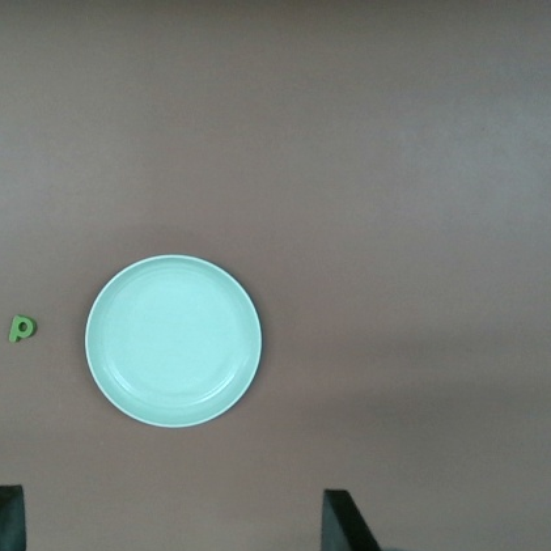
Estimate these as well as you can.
the green plate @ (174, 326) side relative to gripper (left/right) - left
axial distance tip to the green plate - 0.430 m
